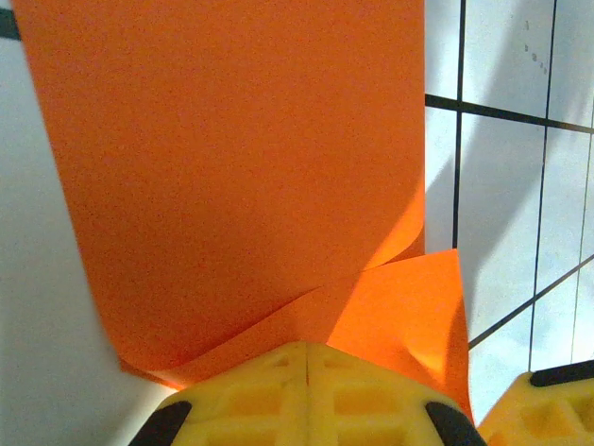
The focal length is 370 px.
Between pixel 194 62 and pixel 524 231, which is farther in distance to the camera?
pixel 524 231

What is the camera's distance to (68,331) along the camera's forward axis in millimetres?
60

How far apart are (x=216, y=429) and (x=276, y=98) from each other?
0.065 m

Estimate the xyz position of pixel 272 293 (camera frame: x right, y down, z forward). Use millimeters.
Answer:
(-6, 16, 87)

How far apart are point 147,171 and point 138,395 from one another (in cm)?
4.1

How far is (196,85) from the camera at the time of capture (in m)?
0.070

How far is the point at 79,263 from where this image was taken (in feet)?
0.198

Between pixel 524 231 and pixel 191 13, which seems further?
pixel 524 231

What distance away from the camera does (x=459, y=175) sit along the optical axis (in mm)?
142

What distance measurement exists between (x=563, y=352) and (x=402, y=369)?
0.756ft

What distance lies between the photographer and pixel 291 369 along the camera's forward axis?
0.075m

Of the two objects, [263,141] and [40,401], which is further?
[263,141]

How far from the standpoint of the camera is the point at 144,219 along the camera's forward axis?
0.066 m

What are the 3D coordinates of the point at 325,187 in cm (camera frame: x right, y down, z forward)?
(0.7, -0.9, 9.5)

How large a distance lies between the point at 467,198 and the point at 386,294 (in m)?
0.063

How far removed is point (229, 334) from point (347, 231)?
0.136 ft

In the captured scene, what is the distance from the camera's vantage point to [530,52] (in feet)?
0.580

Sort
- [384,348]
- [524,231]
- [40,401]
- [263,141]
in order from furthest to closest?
[524,231], [384,348], [263,141], [40,401]

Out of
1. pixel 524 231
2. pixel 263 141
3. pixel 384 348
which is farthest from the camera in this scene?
pixel 524 231

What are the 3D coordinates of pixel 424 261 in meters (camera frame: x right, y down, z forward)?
(0.042, 0.013, 0.123)

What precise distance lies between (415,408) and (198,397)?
0.037m

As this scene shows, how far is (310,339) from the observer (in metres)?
0.095

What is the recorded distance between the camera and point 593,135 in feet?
0.887
